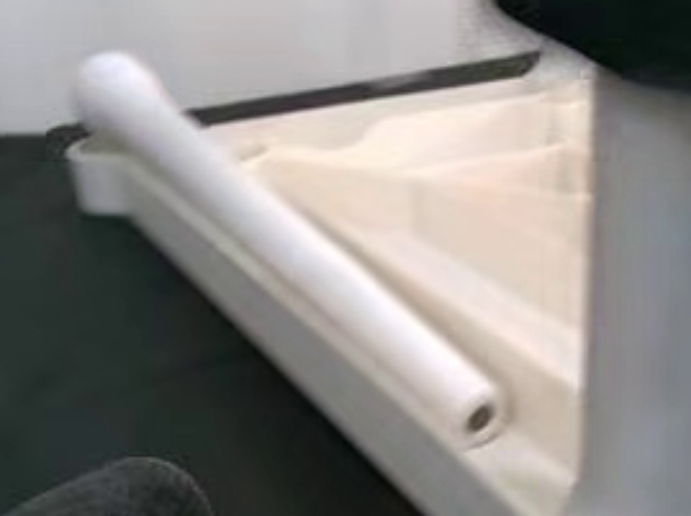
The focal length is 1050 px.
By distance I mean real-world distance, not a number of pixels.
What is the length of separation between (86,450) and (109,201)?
0.21 meters

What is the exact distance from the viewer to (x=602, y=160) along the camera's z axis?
0.17m

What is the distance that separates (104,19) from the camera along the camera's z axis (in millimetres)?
731

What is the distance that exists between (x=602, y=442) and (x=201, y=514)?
4.06 inches

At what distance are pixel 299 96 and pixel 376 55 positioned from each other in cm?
7.8

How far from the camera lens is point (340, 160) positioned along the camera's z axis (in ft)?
1.71

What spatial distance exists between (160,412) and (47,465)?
0.143ft

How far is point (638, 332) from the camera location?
0.571 feet

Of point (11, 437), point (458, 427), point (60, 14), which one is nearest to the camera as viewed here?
point (458, 427)

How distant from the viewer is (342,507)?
0.30 m

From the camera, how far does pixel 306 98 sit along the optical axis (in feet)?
2.58

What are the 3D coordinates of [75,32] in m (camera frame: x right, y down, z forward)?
(-0.174, -0.146, 0.725)

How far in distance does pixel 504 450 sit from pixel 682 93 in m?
0.15

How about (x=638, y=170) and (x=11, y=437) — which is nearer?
(x=638, y=170)

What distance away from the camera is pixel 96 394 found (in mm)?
376

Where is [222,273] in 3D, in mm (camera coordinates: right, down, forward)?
(-46, 7, 408)

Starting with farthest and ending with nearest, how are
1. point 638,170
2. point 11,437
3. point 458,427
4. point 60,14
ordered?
point 60,14 → point 11,437 → point 458,427 → point 638,170

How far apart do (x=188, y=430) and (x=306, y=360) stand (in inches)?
1.78

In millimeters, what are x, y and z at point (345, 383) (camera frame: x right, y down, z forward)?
(0, 39, 318)

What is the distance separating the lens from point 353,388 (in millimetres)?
312

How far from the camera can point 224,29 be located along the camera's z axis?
77.2 cm

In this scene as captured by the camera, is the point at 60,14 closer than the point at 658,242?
No

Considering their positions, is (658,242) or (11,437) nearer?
(658,242)
